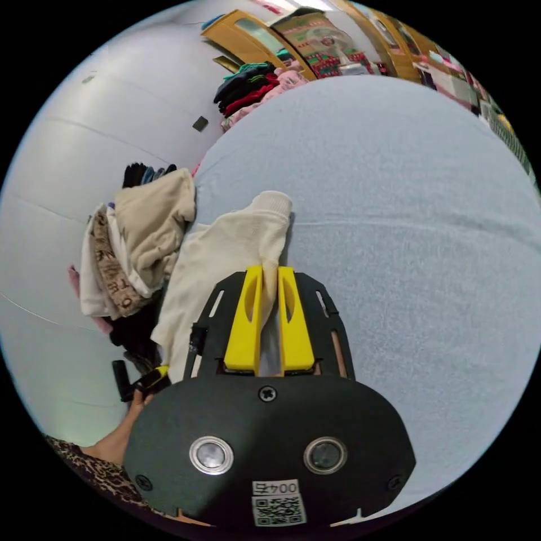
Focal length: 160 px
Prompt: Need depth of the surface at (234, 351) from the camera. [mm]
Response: 64mm

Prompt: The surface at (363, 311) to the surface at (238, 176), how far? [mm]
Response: 346mm

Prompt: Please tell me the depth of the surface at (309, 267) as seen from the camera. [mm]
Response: 154mm

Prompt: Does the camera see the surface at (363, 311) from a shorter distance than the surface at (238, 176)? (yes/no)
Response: Yes

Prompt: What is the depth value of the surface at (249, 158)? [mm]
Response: 299mm

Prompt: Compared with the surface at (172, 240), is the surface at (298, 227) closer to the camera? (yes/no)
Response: Yes

